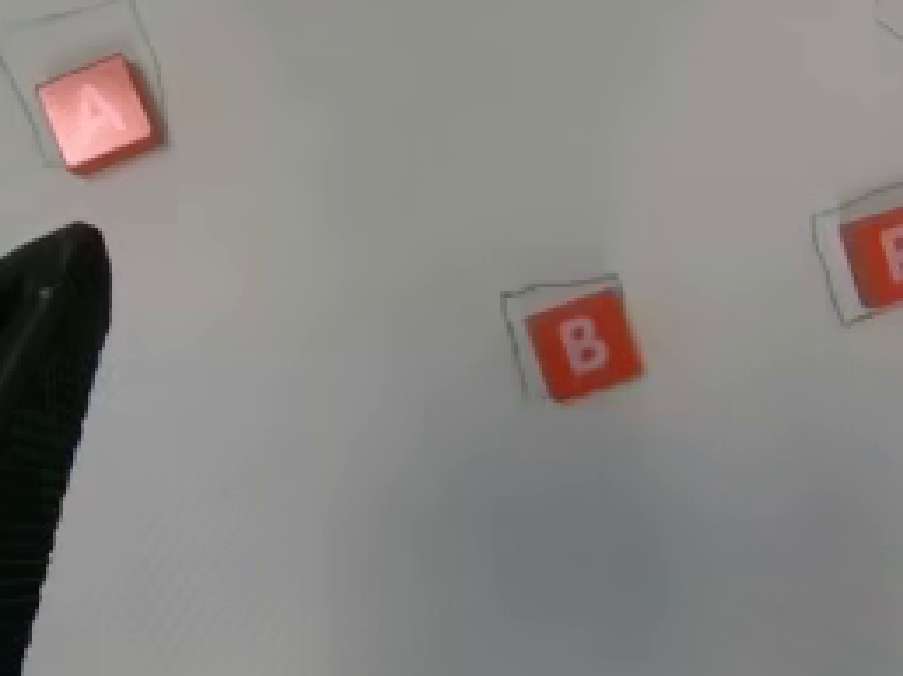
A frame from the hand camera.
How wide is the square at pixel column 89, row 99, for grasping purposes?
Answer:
Approximately 0.031 m.
